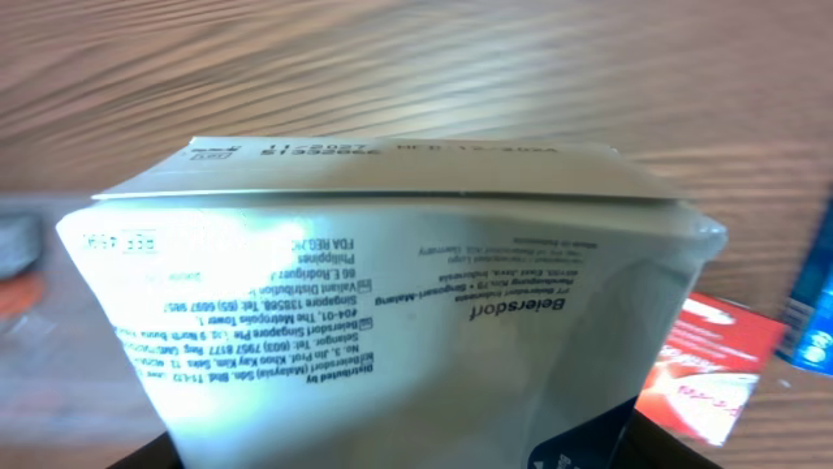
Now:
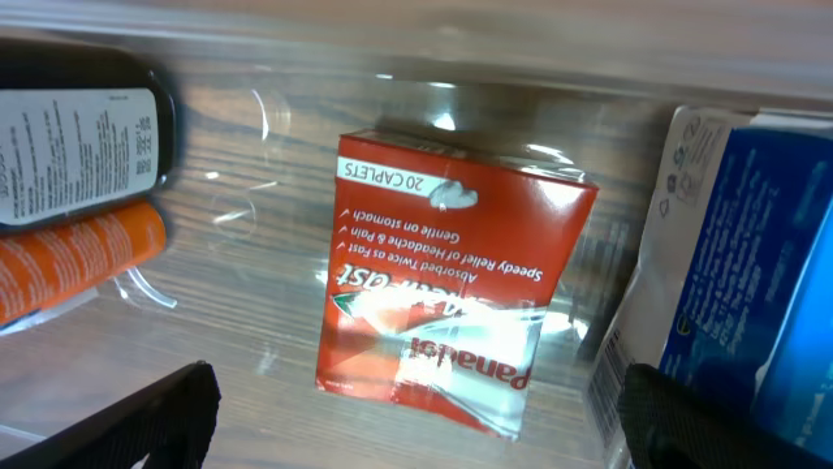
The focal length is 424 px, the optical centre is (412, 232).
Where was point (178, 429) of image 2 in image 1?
on the gripper
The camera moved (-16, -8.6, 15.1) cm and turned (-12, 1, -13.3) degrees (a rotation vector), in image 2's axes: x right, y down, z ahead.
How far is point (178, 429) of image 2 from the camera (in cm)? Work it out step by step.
In image 1: it moves with the camera, so can't triangulate
Estimated depth ≈ 8.1 cm
